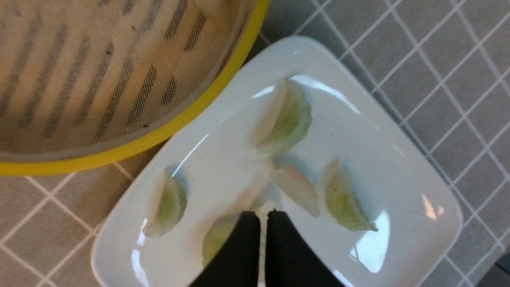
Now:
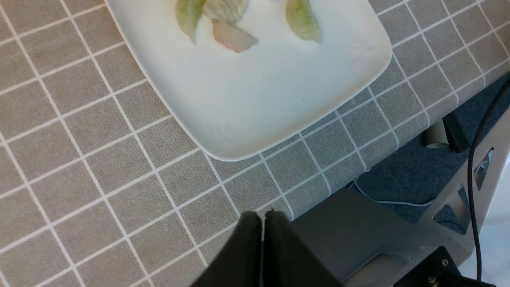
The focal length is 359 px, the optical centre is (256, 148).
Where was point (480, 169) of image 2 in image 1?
out of view
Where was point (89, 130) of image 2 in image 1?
out of view
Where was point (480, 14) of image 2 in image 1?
out of view
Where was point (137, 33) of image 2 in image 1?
out of view
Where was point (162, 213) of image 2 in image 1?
out of view
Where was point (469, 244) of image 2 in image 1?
out of view
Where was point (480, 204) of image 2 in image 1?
out of view
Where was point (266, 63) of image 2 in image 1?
hidden
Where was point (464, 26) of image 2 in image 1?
out of view
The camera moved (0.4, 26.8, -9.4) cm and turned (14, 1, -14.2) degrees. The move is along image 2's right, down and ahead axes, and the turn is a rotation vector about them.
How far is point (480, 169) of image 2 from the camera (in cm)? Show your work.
Match in image 1: out of view, so can't triangulate
Estimated depth ≈ 50.2 cm
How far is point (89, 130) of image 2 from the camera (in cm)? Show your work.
Match in image 1: out of view, so can't triangulate
Estimated depth ≈ 31.6 cm
